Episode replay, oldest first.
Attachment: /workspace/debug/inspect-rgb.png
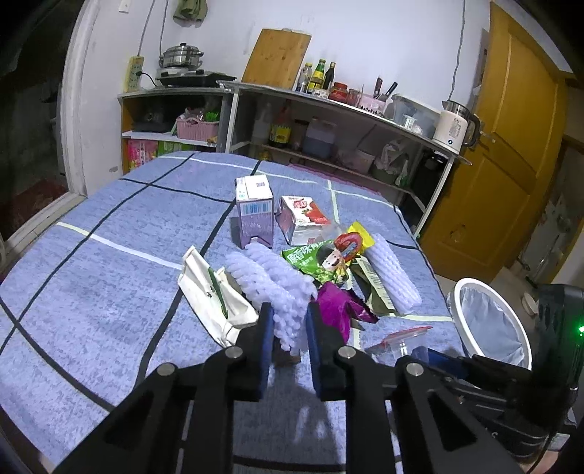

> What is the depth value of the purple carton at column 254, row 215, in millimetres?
227 millimetres
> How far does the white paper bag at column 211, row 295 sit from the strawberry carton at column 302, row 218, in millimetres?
159 millimetres
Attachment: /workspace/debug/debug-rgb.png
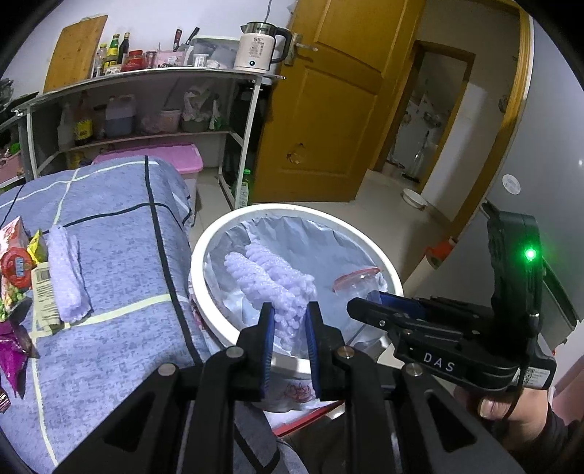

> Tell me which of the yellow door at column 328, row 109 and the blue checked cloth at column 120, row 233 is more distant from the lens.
the yellow door
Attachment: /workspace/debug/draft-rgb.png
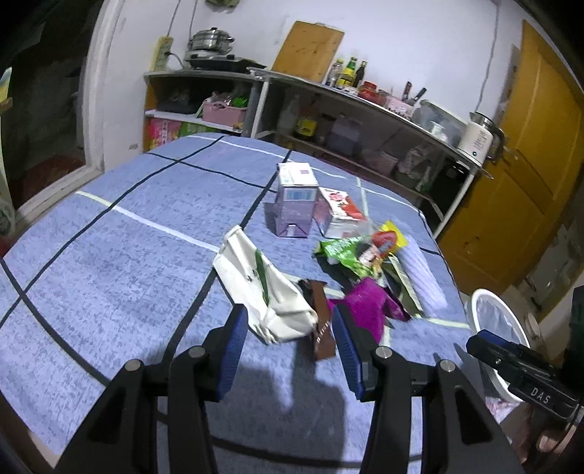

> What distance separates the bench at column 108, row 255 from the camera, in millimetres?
160 millimetres
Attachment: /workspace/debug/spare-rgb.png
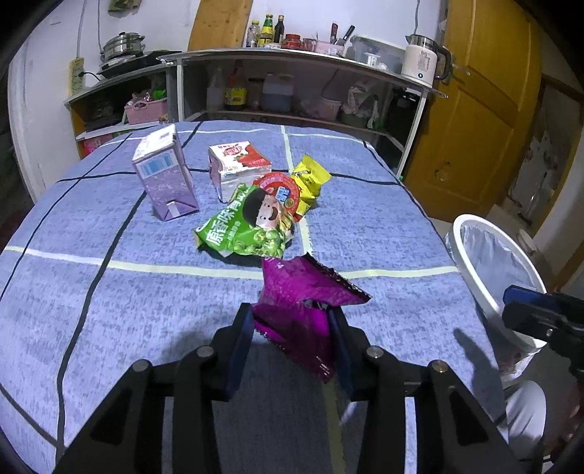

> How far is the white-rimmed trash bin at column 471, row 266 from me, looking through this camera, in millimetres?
189 millimetres
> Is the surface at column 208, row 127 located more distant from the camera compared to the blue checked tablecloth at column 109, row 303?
yes
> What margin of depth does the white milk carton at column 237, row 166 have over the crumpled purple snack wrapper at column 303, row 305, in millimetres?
109 millimetres
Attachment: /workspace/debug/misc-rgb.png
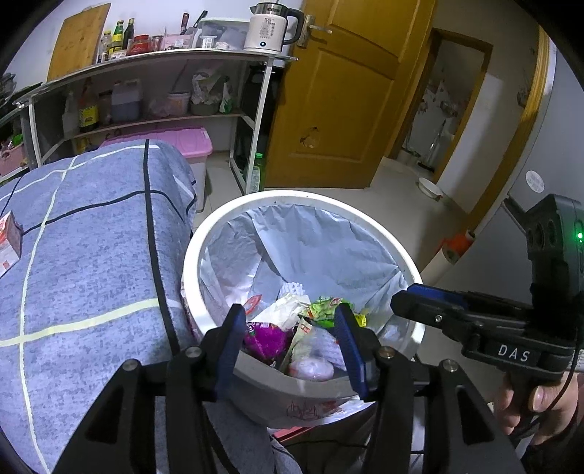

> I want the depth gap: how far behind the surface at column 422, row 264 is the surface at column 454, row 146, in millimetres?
535 millimetres
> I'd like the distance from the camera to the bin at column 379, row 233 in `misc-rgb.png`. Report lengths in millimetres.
270 millimetres
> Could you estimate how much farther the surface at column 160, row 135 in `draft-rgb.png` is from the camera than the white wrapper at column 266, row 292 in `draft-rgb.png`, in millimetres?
878 millimetres
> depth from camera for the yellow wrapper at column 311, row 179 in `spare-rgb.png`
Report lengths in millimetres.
190 millimetres
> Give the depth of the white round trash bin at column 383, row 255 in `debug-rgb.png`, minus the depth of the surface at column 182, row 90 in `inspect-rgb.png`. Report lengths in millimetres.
-472 millimetres
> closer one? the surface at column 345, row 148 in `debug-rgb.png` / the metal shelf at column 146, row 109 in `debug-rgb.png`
the metal shelf at column 146, row 109 in `debug-rgb.png`
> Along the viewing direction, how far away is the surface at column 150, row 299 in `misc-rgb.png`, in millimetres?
141 millimetres
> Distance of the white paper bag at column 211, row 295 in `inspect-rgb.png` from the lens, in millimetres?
167 millimetres
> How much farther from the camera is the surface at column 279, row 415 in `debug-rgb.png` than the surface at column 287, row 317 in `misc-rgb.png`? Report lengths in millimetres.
78 millimetres
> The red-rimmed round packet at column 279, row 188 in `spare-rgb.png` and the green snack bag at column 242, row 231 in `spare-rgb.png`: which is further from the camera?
the red-rimmed round packet
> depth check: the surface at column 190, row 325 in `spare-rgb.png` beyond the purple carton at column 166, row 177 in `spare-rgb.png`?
no
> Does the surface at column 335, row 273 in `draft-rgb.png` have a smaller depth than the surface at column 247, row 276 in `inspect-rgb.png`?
no
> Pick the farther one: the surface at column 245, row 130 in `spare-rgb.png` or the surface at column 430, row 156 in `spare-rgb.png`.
the surface at column 430, row 156 in `spare-rgb.png`
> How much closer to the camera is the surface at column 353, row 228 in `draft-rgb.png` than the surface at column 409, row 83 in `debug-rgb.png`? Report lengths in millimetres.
1529 millimetres
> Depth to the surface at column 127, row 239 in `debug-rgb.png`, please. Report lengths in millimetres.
198 millimetres
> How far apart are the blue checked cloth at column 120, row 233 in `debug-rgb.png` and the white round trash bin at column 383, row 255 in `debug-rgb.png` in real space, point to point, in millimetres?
331 millimetres
